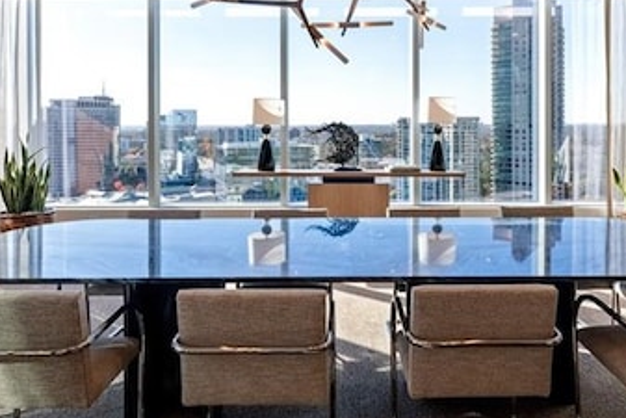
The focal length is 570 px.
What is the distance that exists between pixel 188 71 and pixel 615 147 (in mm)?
4785

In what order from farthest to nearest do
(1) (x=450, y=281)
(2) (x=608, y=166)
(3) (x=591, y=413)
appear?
(2) (x=608, y=166), (3) (x=591, y=413), (1) (x=450, y=281)

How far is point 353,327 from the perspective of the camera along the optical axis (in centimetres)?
386

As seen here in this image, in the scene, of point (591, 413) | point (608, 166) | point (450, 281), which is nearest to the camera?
point (450, 281)

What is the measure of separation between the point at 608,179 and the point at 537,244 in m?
4.12

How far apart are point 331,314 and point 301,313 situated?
0.59 ft

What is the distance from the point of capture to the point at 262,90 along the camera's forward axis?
6261 mm

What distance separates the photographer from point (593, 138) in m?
5.97

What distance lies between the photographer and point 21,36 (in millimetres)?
6228

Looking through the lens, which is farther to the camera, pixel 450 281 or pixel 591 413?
pixel 591 413

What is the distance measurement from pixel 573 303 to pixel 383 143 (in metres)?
3.98

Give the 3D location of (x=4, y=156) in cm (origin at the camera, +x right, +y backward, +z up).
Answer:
(-318, -611, 57)

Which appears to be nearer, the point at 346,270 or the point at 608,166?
the point at 346,270

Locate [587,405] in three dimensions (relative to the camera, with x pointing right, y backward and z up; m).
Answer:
(1.30, -2.68, -0.92)

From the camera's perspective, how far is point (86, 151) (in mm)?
6577

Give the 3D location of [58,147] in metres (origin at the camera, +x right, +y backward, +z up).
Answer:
(-2.85, -6.58, 0.72)

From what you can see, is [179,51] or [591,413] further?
[179,51]

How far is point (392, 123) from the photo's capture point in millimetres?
6213

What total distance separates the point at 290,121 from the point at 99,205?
92.2 inches

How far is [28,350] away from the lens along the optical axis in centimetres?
196

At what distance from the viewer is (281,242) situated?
266 centimetres

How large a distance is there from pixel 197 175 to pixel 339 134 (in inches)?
79.1

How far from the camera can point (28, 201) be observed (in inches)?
223
